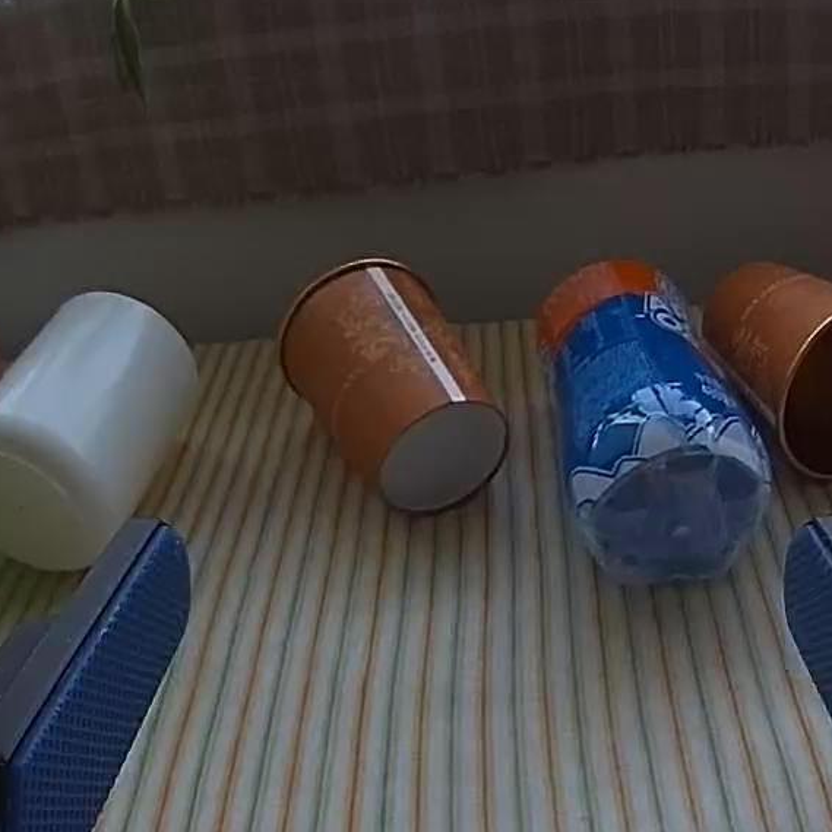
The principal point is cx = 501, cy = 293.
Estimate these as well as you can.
Question: Find the orange cup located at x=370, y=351 in the camera frame (x forward, y left, z up) and report its coordinates in cm.
Answer: (32.7, 4.2, -2.4)

